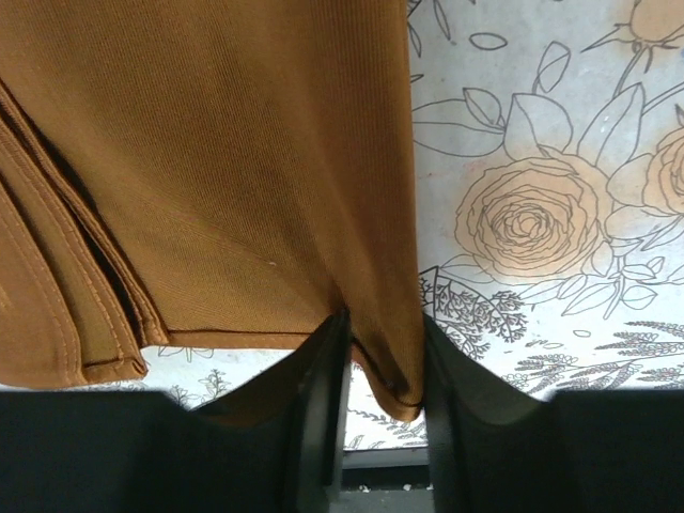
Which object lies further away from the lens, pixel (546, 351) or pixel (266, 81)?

pixel (546, 351)

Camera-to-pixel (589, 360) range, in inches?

5.7

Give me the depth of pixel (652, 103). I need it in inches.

3.6

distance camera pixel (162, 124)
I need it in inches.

4.6

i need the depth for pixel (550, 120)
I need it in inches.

3.9

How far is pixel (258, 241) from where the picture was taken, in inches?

5.2

